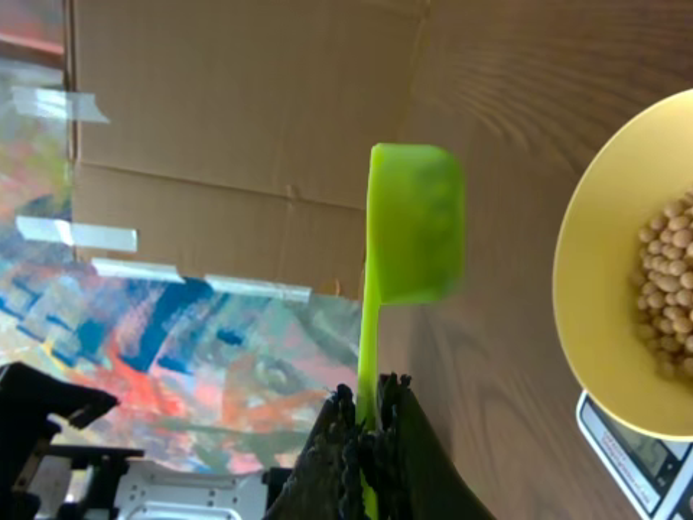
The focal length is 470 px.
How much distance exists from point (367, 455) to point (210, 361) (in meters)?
1.116

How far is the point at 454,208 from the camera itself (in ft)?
0.373

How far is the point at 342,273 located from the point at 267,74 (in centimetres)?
43.7

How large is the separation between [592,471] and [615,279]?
143 mm

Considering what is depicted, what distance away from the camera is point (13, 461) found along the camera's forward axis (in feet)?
1.021

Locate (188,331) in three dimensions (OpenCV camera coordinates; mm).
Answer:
(-360, 163, 1078)

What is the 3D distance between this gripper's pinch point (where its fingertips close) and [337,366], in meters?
1.082

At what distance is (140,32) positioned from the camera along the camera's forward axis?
0.806 metres

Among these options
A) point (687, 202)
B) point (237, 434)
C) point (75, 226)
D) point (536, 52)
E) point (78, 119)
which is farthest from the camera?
point (237, 434)

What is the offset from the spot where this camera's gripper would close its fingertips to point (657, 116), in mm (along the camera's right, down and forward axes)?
(114, -88, 75)

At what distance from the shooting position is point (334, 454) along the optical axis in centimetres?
7.2

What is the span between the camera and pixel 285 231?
98.8 centimetres

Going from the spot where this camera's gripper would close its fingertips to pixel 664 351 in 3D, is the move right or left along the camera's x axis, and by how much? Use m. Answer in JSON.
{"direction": "right", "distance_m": 0.129}

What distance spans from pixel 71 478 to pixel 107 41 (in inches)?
27.18

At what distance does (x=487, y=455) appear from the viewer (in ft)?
1.335

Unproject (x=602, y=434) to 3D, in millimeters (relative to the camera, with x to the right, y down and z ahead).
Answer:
(145, 98, 260)

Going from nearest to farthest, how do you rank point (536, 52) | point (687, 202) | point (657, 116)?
1. point (657, 116)
2. point (687, 202)
3. point (536, 52)

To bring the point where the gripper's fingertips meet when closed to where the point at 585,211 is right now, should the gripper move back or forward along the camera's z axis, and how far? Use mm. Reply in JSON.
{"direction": "forward", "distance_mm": 115}

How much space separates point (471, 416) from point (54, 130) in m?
0.877

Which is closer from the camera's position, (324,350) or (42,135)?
(42,135)

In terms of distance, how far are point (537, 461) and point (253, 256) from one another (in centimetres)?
76.7

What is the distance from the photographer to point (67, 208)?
3.069ft

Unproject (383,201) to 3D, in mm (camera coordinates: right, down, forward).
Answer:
(9, -14, 111)

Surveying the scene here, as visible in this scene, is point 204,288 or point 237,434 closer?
point 204,288

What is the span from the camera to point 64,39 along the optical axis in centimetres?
80.7

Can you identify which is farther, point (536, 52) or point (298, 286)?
point (298, 286)

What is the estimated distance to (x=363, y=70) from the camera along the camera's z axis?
853 mm
